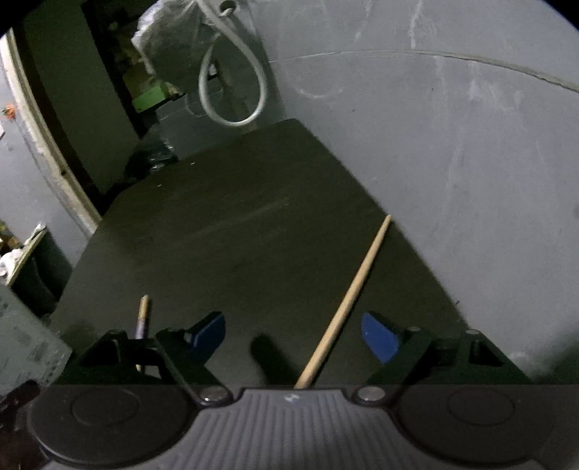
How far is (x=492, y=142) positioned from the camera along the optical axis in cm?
8.5

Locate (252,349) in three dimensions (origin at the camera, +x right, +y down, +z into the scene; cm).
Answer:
(-2.7, 6.5, 16.9)

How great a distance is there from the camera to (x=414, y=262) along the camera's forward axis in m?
0.181

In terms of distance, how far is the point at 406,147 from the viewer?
0.553ft

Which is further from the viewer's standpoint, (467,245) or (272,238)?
(272,238)

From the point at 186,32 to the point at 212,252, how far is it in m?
0.587

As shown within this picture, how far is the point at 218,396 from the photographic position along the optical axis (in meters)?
0.053

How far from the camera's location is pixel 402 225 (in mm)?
227

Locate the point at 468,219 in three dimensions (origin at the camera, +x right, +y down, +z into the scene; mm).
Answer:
(98, -18, 127)

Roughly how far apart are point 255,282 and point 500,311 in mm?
176

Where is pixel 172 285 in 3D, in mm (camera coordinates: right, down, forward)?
(-118, 33, 242)

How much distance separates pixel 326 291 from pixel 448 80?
0.504 feet

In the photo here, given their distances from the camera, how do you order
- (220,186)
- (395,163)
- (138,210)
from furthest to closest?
1. (138,210)
2. (220,186)
3. (395,163)

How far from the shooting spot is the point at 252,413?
0.159ft

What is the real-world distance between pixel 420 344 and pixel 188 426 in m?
0.073

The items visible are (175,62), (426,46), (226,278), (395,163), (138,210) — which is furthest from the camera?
(175,62)

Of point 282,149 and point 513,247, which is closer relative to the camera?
point 513,247

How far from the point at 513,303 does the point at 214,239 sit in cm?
26.7

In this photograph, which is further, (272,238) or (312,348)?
(272,238)

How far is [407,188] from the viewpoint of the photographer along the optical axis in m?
0.195

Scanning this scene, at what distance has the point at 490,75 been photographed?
6.5 cm

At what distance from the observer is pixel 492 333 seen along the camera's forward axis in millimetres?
124

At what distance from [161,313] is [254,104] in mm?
714
